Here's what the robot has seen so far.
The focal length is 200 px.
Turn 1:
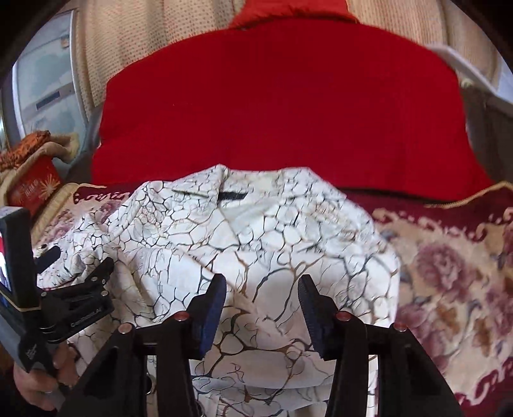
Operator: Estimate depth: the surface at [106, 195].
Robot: It's roughly 483 millimetres from the lens.
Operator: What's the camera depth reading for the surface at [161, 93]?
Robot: Depth: 480 millimetres.
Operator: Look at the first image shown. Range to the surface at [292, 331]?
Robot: Roughly 144 millimetres from the viewpoint.
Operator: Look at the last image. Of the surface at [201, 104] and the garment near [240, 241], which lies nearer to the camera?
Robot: The garment near [240, 241] is nearer the lens.
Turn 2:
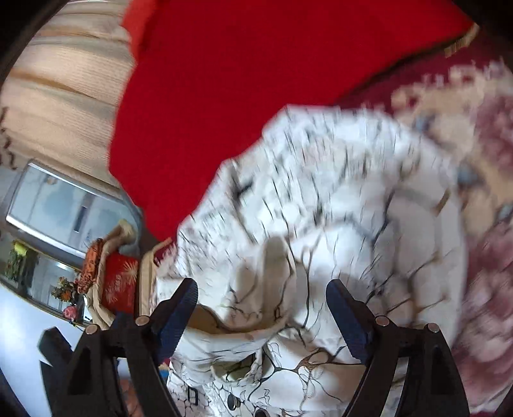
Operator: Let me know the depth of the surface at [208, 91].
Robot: The camera is 362 millimetres from the surface at [208, 91].
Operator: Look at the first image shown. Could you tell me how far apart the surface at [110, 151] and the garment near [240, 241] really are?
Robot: They're about 684 millimetres apart.
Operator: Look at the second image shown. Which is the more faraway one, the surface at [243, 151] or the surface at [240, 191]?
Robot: I think the surface at [243, 151].
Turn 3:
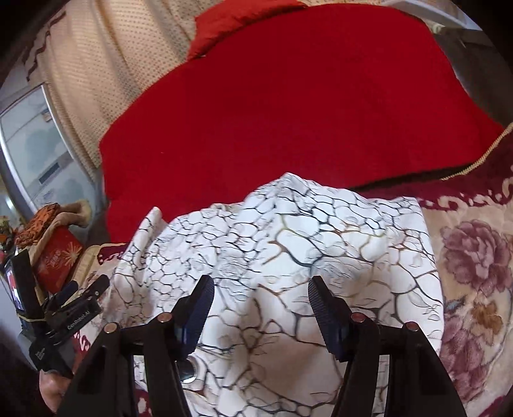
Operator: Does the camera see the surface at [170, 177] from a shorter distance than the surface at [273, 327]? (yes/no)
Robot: no
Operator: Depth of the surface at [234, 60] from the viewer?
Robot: Somewhere near 409 millimetres.
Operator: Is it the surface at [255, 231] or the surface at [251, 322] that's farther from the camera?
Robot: The more distant is the surface at [255, 231].
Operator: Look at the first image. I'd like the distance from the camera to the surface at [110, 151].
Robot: Maybe 554 millimetres.
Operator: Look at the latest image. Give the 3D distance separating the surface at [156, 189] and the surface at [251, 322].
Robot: It's about 555 millimetres.
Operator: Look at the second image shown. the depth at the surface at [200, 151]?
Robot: 460 millimetres or so.
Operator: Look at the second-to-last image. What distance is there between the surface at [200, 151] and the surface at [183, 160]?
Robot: Close to 76 millimetres.
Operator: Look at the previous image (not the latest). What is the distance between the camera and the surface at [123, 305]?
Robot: The camera is 722 millimetres from the surface at [123, 305].
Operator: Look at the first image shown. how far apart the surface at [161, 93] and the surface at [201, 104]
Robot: 186 millimetres
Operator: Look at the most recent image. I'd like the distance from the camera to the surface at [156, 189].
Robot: Roughly 567 millimetres from the viewpoint.
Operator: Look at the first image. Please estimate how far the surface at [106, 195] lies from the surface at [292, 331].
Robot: I get 629 millimetres.
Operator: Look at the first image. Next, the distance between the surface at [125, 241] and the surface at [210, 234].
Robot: Best guess: 153 millimetres.
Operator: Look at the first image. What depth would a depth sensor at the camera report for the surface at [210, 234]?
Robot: It's about 250 millimetres away.
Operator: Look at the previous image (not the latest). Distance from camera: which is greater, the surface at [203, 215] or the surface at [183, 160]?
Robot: The surface at [183, 160], I'd say.
